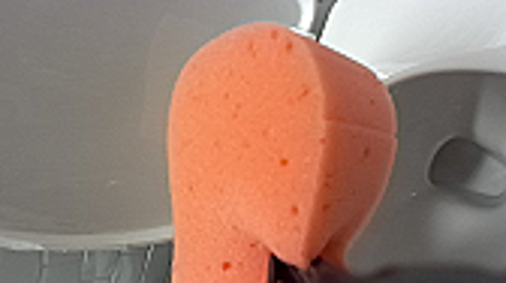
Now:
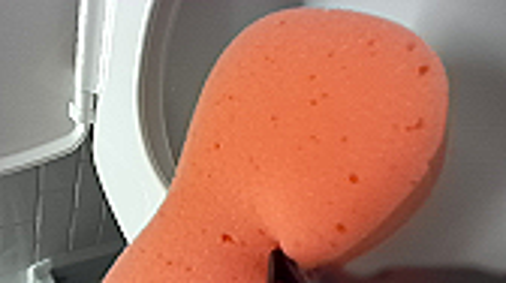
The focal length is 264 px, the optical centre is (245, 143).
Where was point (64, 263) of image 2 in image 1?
out of view
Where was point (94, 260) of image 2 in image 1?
out of view
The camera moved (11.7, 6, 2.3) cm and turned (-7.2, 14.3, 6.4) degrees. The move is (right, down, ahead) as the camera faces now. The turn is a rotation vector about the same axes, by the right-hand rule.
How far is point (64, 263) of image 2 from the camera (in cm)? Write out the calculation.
In image 1: out of view, so can't triangulate
Estimated depth ≈ 75.1 cm
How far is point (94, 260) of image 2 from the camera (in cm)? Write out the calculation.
In image 1: out of view, so can't triangulate
Estimated depth ≈ 81.5 cm
